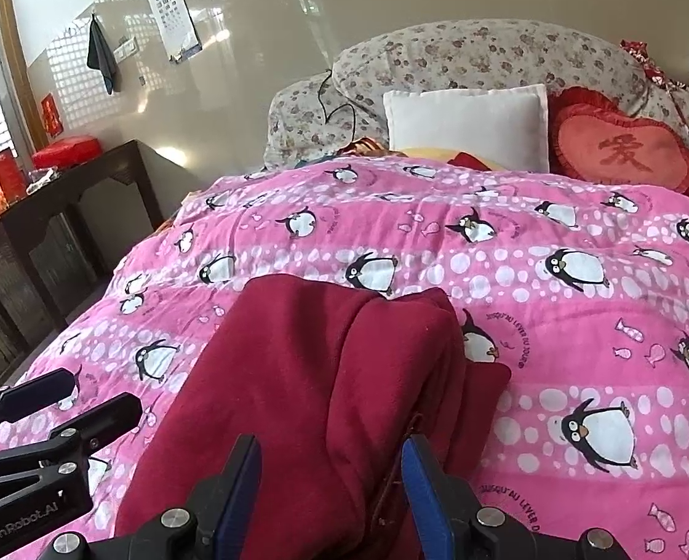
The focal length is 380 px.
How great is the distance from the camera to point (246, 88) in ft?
4.44

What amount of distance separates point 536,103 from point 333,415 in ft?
2.94

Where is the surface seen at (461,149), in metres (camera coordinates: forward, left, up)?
(0.788, -0.257, 0.298)

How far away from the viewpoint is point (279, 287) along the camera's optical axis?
29.9 centimetres

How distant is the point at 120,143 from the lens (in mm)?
1708

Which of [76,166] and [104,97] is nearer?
[76,166]

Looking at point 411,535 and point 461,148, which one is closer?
point 411,535

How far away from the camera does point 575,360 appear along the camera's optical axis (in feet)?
0.74

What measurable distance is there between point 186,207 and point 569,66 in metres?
0.98

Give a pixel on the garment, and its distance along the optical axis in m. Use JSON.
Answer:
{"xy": [310, 380], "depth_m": 0.215}

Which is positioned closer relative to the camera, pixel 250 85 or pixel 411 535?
pixel 411 535

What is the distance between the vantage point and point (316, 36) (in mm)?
1153

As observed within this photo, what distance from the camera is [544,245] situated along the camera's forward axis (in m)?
0.31

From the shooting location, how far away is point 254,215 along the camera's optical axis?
1.525 feet

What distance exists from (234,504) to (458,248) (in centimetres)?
31.5

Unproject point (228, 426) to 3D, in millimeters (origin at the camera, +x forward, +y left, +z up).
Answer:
(197, 66, -81)

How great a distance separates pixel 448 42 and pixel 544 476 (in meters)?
1.03

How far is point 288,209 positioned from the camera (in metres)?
0.46
